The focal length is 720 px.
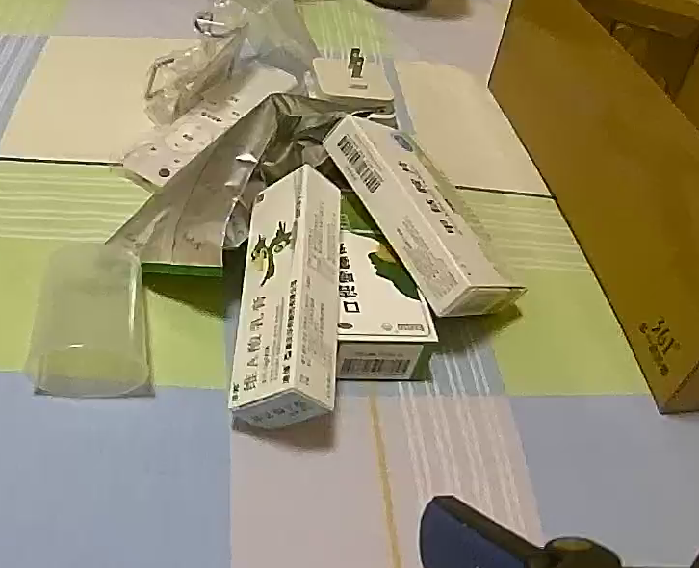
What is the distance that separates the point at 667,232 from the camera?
14.68 inches

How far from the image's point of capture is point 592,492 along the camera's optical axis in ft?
1.104

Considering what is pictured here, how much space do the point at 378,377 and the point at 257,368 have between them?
2.81 inches

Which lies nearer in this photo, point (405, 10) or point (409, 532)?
point (409, 532)

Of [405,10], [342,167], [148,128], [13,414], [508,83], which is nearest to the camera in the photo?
[13,414]

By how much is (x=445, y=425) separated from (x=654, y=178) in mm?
187

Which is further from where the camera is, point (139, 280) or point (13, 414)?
point (139, 280)

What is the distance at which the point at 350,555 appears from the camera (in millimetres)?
288

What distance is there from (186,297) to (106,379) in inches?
2.64

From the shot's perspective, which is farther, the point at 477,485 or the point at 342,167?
the point at 342,167

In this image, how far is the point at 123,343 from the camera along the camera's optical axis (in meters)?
0.336

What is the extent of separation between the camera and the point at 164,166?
42.8cm

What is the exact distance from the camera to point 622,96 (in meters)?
0.403

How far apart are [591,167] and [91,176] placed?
321mm

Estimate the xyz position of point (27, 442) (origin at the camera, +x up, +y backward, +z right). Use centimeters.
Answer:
(-7.1, -28.6, -14.1)

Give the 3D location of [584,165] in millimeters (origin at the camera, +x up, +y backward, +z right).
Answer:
(79, -454, 160)

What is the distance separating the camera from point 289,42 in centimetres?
49.7

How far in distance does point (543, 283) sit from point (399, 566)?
0.214m

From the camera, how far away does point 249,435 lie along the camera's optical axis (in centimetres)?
31.8

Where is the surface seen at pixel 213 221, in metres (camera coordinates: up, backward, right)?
(0.031, -0.346, -0.067)

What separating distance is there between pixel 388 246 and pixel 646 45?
375 mm

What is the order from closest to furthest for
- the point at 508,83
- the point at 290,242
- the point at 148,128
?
1. the point at 290,242
2. the point at 148,128
3. the point at 508,83

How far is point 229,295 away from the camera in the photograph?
37.4cm
